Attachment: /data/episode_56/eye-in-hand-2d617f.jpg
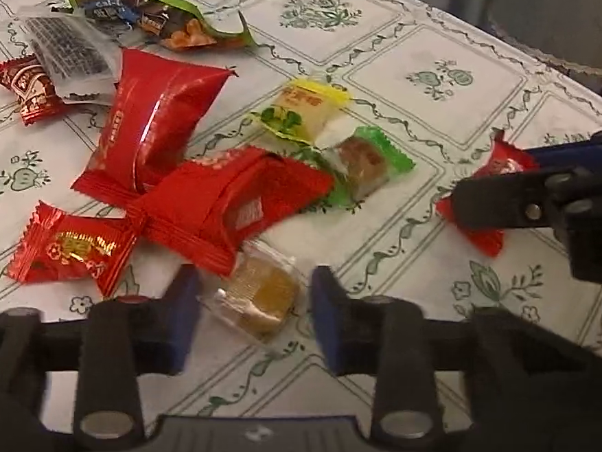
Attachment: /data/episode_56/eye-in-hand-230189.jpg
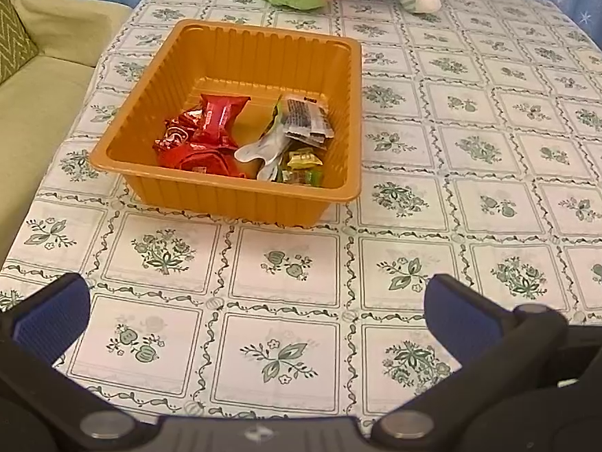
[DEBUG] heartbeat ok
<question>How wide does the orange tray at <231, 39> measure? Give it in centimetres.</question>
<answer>21.5 centimeters</answer>
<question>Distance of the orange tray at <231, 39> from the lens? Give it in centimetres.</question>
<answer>58.9 centimeters</answer>
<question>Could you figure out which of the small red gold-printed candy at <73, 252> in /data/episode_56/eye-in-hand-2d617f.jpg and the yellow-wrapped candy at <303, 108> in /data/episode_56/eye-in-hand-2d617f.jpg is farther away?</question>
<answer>the yellow-wrapped candy</answer>
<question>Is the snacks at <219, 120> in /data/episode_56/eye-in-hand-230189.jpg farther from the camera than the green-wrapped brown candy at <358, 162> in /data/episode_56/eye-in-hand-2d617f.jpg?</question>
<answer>yes</answer>
